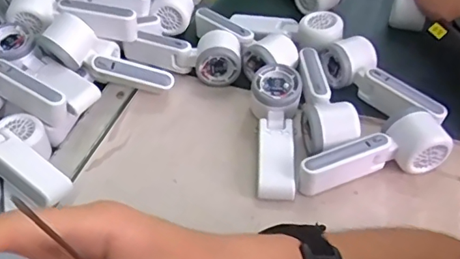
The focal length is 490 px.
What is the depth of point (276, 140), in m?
0.542
